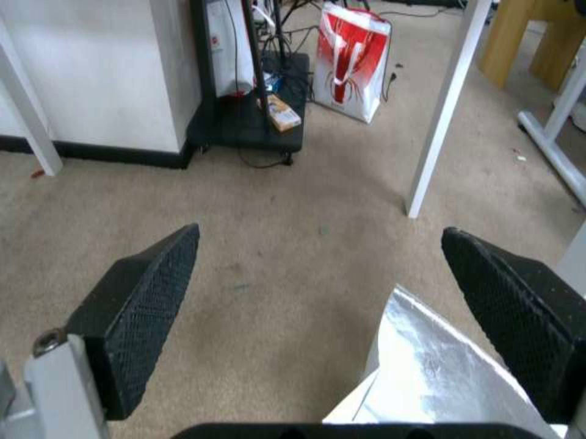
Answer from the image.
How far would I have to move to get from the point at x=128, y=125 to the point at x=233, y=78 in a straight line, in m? I get 0.382 m.
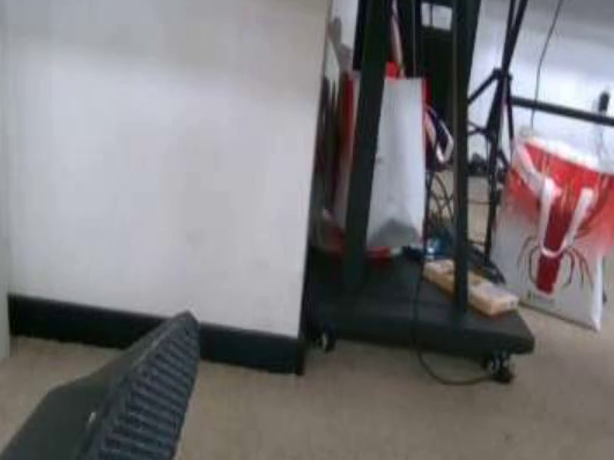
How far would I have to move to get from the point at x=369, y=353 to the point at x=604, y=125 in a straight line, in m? I get 2.187 m.
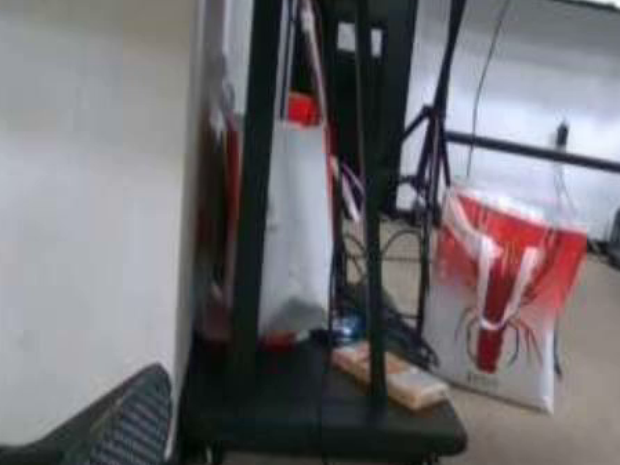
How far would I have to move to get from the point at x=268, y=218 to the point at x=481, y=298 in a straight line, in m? I get 0.496 m.
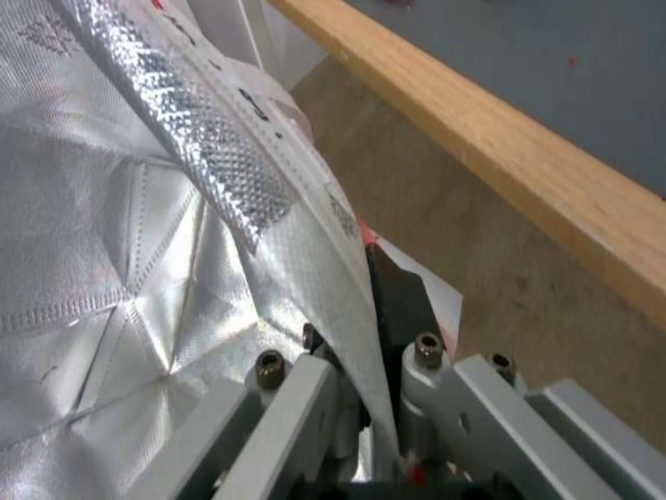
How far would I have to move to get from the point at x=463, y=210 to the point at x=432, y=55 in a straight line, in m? I get 0.817 m.
